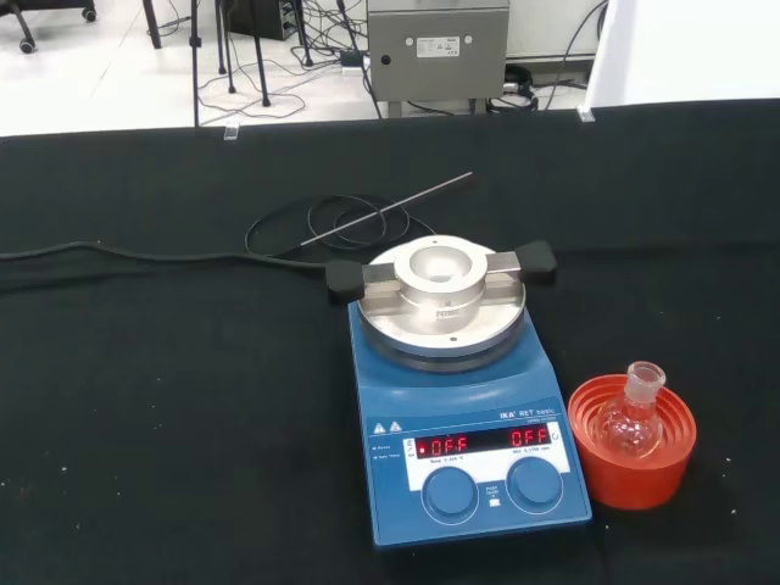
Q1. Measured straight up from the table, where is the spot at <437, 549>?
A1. 0.000 m

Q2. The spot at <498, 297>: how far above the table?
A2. 0.092 m

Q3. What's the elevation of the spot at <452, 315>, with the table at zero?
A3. 0.096 m

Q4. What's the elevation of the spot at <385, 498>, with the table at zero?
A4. 0.037 m

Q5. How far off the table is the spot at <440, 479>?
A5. 0.046 m

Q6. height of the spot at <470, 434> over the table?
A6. 0.049 m

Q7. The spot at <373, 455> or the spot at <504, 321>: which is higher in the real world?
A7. the spot at <504, 321>

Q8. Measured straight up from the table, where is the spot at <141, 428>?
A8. 0.000 m

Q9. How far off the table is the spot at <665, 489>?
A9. 0.020 m

